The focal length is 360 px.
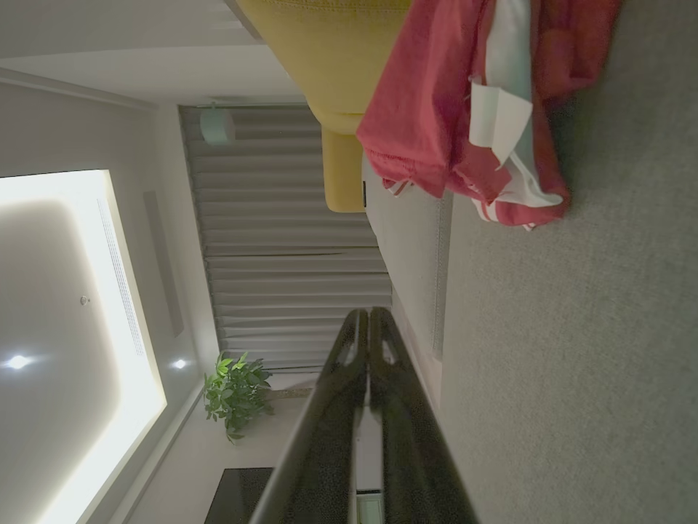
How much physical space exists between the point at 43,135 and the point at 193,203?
5.129 ft

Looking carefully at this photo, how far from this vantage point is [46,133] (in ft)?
7.786

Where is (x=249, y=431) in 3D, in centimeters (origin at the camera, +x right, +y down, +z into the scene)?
(-99.3, 168.7, 346.6)

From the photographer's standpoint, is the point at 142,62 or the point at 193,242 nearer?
the point at 142,62

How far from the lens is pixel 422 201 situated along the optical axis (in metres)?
0.678

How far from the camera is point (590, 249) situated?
163 millimetres

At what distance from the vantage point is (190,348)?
4297mm

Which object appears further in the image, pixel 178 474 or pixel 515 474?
pixel 178 474

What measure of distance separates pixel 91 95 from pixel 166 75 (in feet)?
2.590

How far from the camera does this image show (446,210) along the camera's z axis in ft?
2.042

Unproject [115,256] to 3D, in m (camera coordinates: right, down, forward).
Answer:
(-1.967, -0.042, 3.099)

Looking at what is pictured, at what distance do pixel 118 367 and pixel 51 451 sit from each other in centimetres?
89.7

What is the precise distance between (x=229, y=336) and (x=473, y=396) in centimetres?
438.9

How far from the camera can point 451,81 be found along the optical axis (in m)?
0.179

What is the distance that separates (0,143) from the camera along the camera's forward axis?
2.043 m

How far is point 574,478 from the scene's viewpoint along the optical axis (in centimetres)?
16.8

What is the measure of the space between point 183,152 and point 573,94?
4.078m

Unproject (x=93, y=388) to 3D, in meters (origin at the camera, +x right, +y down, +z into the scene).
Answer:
(-2.057, 1.021, 2.852)

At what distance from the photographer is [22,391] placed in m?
2.236

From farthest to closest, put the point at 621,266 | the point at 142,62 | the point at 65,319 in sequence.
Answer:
the point at 65,319, the point at 142,62, the point at 621,266

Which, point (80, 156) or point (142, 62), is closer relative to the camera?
point (142, 62)

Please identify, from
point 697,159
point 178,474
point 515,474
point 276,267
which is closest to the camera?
point 697,159

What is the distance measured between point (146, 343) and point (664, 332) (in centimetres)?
387.4
